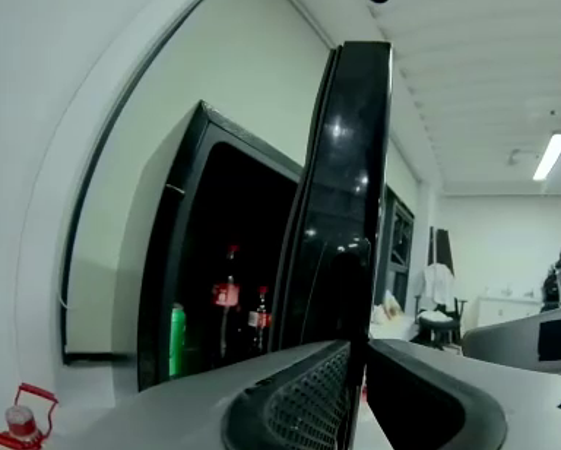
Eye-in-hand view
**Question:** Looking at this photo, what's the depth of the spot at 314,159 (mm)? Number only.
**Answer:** 121

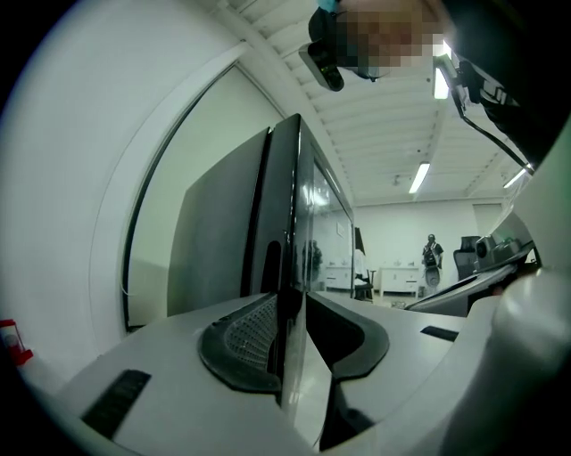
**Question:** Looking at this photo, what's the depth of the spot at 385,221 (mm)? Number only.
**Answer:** 3535

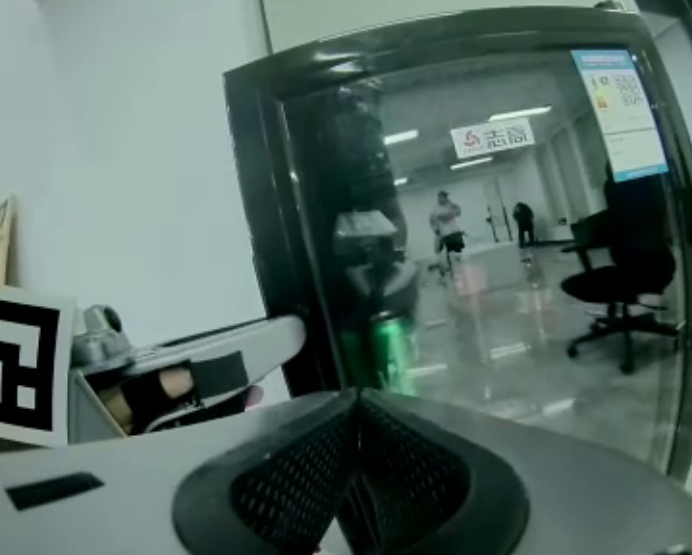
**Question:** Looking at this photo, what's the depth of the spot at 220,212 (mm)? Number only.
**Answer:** 824

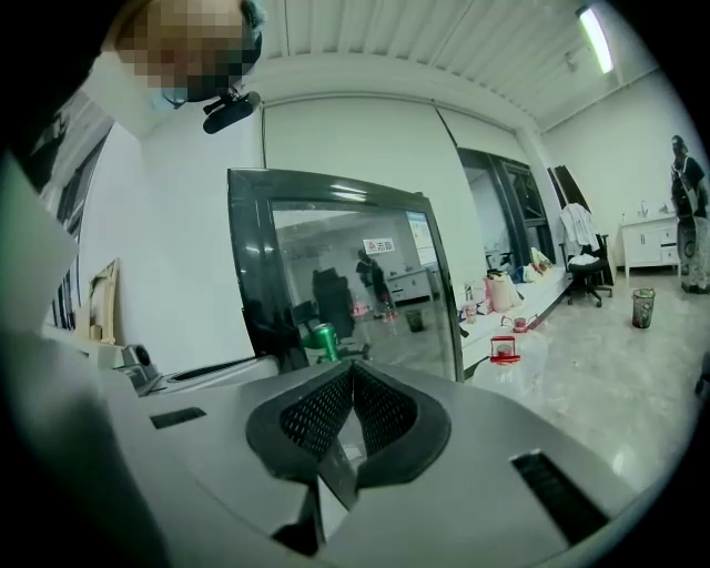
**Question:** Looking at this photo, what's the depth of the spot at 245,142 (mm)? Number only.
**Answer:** 817

